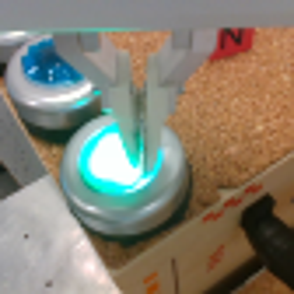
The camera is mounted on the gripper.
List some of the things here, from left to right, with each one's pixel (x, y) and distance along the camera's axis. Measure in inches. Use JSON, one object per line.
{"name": "metal plate", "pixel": [19, 159], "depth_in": 59.8}
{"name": "metal plate", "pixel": [43, 250], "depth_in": 26.8}
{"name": "red letter block", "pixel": [232, 40], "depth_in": 10.3}
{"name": "black handle", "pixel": [271, 239], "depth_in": 10.1}

